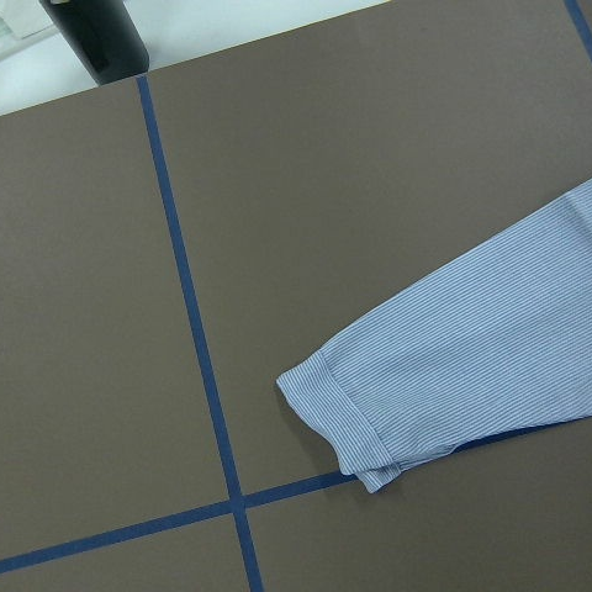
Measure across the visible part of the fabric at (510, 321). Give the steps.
Real size ≈ 15.1 cm
Endpoints: (470, 250), (566, 420)
Size in the image = sqrt((566 - 470)^2 + (420 - 250)^2) = 195 px
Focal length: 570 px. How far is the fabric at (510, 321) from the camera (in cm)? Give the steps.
Distance = focal length * real size / size in the image = 570 * 15.1 / 195 = 44.1 cm
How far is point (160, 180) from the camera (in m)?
0.52
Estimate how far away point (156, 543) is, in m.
0.45
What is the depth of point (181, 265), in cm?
50.1
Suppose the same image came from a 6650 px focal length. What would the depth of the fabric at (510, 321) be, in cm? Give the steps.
Distance = focal length * real size / size in the image = 6650 * 15.1 / 195 = 514.9 cm
